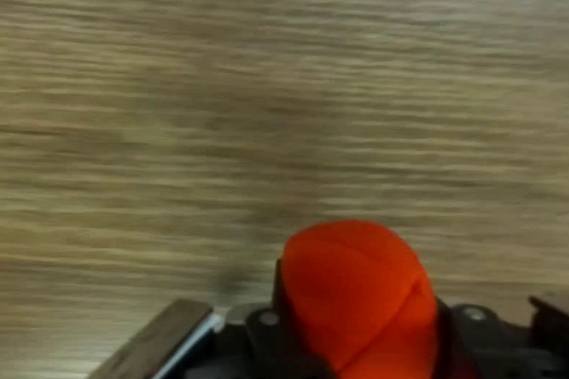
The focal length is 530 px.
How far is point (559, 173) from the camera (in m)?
0.183
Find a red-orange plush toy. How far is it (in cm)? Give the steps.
Pixel: (354, 276)
Opposite edges: (304, 338), (432, 290)
Apparent span = √((432 - 304)² + (338 - 290)²) = 137 px
True span ≈ 3.5 cm
Depth = focal length × true span / apparent span = 530 × 3.5 / 137 = 13.5 cm
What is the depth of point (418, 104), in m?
0.170
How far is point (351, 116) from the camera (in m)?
0.170
